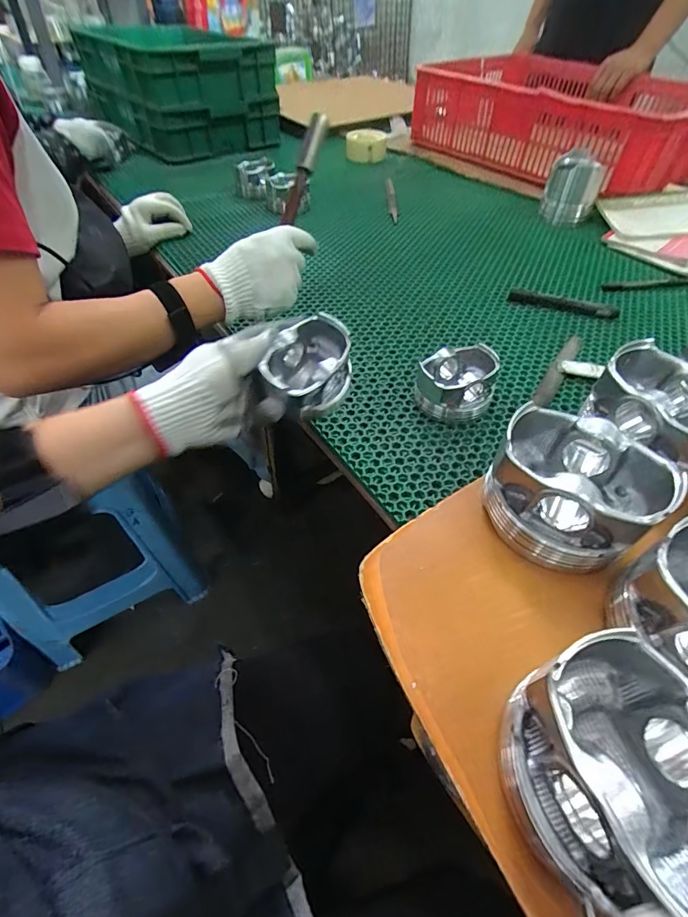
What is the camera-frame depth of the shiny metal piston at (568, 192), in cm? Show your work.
Opposite edges: (584, 149), (554, 226)
True size parallel to the image plane ~ 15.3 cm
Size in the image = sqrt((584 - 554)**2 + (226 - 149)**2) = 83 px
Focal length ~ 430 px
Distance = focal length * true size / size in the image = 430 * 15.3 / 83 = 79.3 cm
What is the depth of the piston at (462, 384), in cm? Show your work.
Opposite edges: (414, 382), (496, 382)
True size parallel to the image plane ~ 8.8 cm
Size in the image = 496 - 414 = 82 px
Distance = focal length * true size / size in the image = 430 * 8.8 / 82 = 46.1 cm
